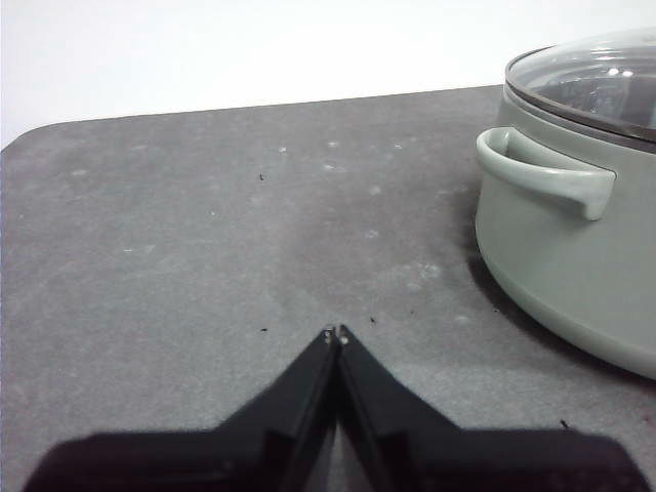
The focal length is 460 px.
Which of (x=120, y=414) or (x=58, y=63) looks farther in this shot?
(x=58, y=63)

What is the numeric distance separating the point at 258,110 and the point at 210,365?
1.733 ft

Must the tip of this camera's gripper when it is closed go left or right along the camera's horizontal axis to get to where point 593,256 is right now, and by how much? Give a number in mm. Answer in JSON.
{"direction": "right", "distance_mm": 127}

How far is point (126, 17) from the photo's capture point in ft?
2.16

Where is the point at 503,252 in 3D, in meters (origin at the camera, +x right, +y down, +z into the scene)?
(0.104, 0.004, 0.290)

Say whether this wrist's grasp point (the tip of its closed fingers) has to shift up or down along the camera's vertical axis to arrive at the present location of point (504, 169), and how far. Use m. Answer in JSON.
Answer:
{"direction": "up", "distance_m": 0.064}

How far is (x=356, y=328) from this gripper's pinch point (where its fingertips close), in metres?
0.18

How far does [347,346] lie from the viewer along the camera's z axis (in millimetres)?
114

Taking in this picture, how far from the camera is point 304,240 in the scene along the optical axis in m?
0.40

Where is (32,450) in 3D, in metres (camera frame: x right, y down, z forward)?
(-0.156, 0.105, 0.240)

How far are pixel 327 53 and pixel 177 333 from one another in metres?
0.56

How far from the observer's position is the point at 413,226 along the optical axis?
16.27 inches

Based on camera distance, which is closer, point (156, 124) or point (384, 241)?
point (384, 241)

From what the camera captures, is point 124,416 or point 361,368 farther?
point 124,416

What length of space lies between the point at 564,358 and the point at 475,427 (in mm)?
77

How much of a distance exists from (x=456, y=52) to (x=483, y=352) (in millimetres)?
616

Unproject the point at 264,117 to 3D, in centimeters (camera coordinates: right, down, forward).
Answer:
(-10.5, -19.3, 69.4)

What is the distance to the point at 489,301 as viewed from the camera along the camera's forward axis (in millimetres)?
322

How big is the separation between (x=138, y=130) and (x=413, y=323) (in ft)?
1.75

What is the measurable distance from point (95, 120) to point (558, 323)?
0.71 metres

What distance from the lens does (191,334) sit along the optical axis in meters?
0.31

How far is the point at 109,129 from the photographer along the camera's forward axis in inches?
26.64

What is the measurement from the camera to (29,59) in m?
0.66

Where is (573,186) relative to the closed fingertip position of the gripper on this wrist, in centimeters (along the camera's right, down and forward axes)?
(10.8, -5.5, 8.1)

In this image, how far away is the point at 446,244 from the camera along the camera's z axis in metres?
0.39

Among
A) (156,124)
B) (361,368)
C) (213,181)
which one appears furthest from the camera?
(156,124)

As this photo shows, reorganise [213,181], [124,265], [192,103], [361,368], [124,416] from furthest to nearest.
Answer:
[192,103], [213,181], [124,265], [124,416], [361,368]
